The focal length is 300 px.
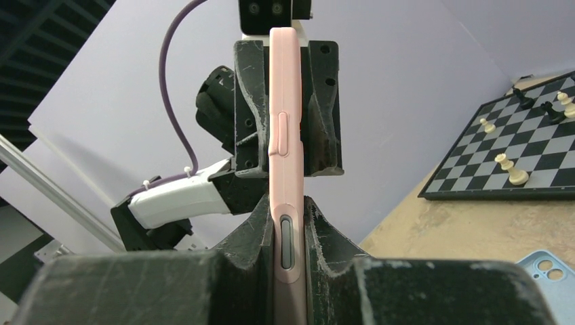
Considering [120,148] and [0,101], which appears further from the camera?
[0,101]

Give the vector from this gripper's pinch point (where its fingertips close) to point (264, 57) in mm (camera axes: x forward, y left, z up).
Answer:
(61, 18, 103)

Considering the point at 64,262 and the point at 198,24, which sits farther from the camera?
the point at 198,24

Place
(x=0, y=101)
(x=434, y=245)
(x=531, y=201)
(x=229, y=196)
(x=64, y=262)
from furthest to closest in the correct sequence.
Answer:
1. (x=0, y=101)
2. (x=434, y=245)
3. (x=531, y=201)
4. (x=229, y=196)
5. (x=64, y=262)

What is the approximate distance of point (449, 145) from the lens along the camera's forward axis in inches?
30.93

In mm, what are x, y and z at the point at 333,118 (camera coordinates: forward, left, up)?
(176, -24, 29)

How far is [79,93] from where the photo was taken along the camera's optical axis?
836 millimetres

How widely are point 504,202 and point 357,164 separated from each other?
0.36 m

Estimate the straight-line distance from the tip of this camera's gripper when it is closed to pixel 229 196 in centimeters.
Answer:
23.4

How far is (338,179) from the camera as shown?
0.79 meters

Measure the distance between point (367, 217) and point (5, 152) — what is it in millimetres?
920

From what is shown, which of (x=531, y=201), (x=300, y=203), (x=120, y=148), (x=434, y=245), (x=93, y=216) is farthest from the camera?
(x=120, y=148)

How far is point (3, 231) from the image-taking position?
101.41 inches

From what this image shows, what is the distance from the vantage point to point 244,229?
0.322 ft

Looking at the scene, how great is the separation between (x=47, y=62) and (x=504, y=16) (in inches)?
118.32

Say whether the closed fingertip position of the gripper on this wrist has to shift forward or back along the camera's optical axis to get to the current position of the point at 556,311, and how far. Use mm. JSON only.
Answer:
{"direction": "forward", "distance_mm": 166}

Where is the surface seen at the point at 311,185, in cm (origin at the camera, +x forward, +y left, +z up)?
(79.1, -5.0, -5.2)

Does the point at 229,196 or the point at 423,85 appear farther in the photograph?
the point at 423,85

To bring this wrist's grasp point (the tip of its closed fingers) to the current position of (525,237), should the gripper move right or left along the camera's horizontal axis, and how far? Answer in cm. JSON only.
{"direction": "right", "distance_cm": 32.8}

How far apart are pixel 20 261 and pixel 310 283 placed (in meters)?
1.30

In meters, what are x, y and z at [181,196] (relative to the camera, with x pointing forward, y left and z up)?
(0.408, 0.155, -0.042)

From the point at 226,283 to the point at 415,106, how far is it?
2.712 feet

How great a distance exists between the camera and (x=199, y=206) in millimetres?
406

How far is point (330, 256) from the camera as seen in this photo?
0.08 metres

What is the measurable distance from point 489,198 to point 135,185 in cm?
88.6

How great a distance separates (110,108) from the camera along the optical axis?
2.734ft

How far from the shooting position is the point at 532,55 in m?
0.67
